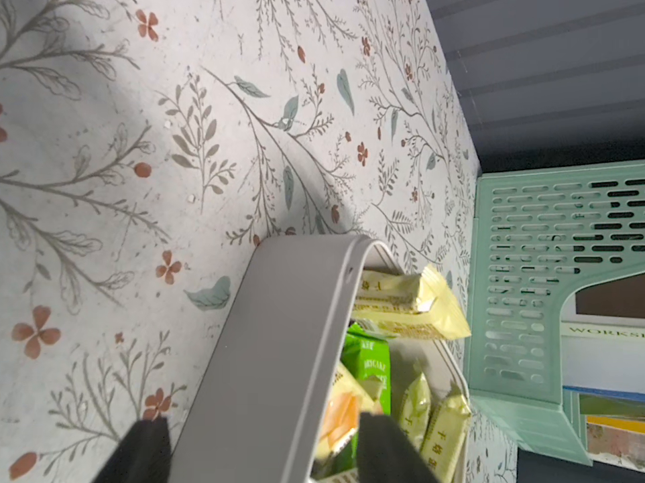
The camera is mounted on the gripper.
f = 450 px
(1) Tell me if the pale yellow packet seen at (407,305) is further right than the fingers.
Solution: Yep.
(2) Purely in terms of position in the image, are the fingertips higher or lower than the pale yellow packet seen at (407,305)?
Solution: Lower.
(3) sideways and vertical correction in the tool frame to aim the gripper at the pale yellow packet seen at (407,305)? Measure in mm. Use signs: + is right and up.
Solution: 70, -54
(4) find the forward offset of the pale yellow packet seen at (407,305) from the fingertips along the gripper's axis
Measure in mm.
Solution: 101
